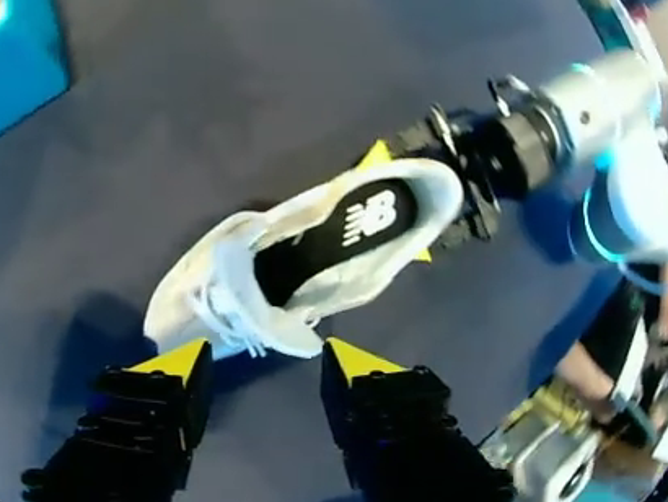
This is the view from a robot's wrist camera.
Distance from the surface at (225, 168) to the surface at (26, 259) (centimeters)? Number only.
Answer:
24.2
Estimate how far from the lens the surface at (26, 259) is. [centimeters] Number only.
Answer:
25.5
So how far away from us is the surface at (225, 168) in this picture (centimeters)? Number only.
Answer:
31.6
